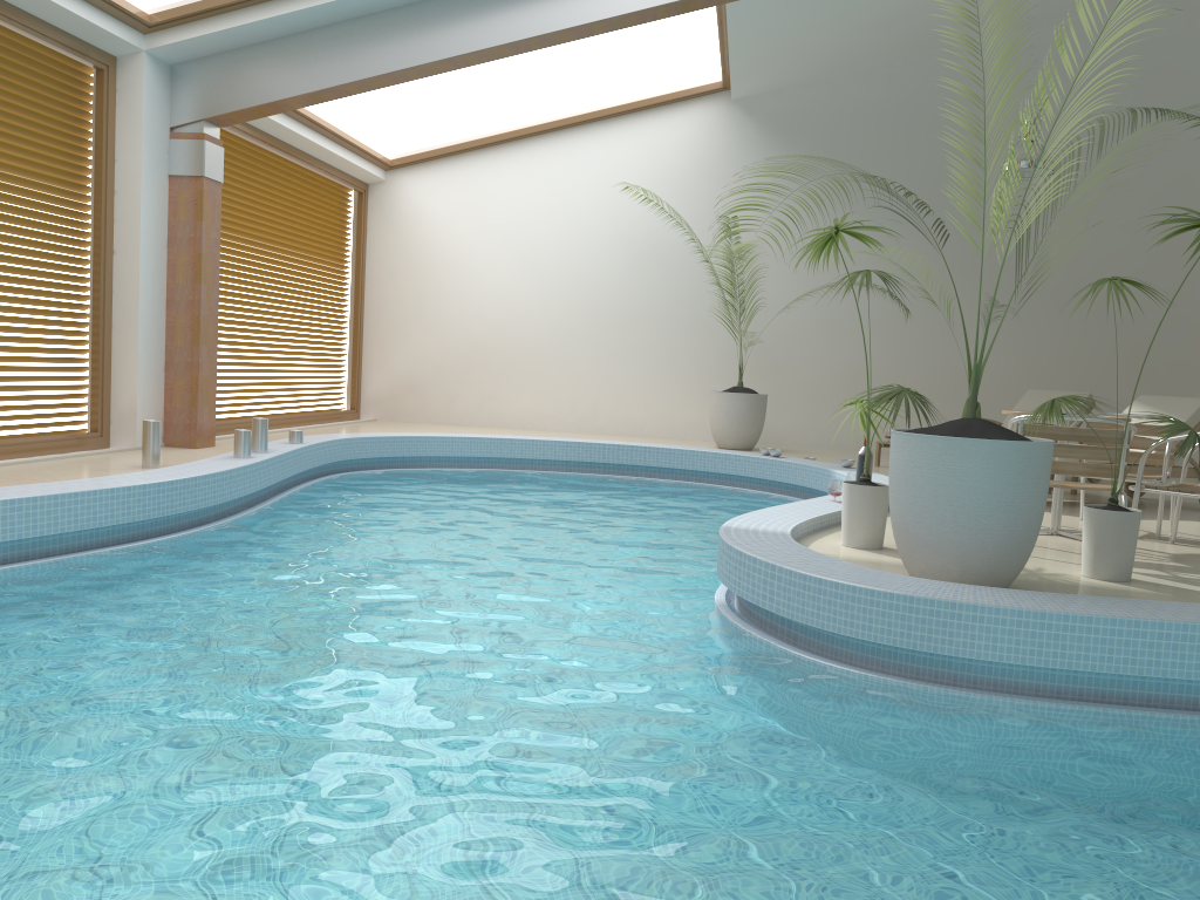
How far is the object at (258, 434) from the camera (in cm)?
769.3
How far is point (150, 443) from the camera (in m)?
7.010
